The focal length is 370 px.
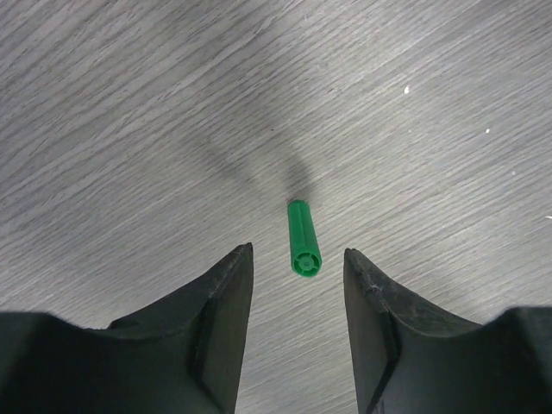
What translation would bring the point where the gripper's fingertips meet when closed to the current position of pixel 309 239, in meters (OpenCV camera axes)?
(0.005, -0.005, 0.005)

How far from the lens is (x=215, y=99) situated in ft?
0.498

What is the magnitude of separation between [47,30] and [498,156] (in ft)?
0.632

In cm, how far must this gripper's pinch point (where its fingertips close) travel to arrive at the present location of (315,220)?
4.1

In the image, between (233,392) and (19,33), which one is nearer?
(233,392)

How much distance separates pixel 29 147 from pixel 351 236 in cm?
15.0

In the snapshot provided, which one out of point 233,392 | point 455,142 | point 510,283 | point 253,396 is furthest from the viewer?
point 253,396

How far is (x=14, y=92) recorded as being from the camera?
0.488 feet

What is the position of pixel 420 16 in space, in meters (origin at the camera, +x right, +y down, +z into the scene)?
(0.054, -0.072, 0.136)

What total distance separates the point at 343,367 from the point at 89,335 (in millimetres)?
247

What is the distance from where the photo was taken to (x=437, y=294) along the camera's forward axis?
0.722 ft

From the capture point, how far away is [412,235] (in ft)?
0.636

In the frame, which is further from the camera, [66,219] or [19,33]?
[66,219]

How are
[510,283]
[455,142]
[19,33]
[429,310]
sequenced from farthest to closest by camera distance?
[510,283] → [455,142] → [19,33] → [429,310]

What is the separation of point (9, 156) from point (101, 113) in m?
0.045

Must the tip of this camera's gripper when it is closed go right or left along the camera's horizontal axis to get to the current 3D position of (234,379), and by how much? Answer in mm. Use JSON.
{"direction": "left", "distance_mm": 21}

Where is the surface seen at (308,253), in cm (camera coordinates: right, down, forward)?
(1.3, 1.8, 14.8)

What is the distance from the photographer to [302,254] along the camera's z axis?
0.148 meters

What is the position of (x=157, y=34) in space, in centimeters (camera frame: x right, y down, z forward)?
(-4.3, -6.2, 13.8)

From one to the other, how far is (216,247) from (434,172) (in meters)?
0.114

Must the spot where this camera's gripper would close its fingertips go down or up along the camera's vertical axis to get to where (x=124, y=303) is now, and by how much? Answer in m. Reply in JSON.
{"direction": "down", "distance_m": 0.035}

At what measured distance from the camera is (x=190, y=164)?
167mm

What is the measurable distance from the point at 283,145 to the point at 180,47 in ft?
0.181

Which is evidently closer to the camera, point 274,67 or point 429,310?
point 429,310

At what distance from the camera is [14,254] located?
19.2cm

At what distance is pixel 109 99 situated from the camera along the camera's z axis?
0.495 feet

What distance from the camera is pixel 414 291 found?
217mm
